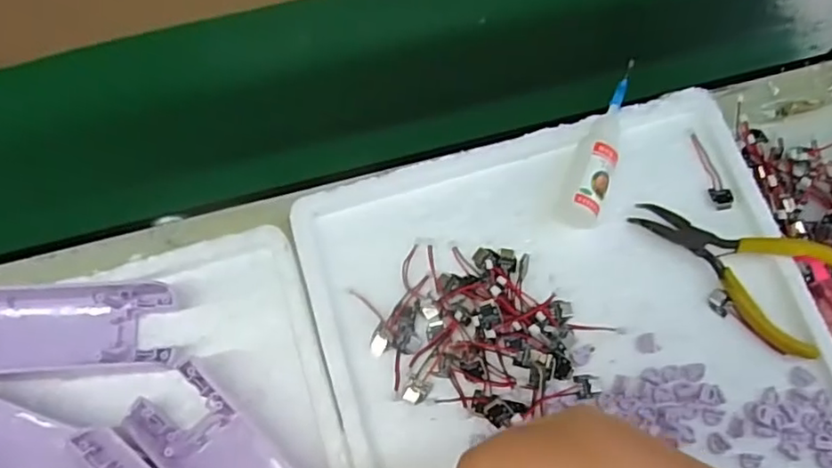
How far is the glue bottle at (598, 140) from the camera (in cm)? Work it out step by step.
Endpoints: (631, 59), (573, 226)
True size ≈ 9.9 cm
Size in the image = √((631 − 573)² + (226 − 59)²) = 177 px
Focal length ≈ 620 px
Depth = focal length × true size ÷ size in the image = 620 × 9.9 ÷ 177 = 34.7 cm
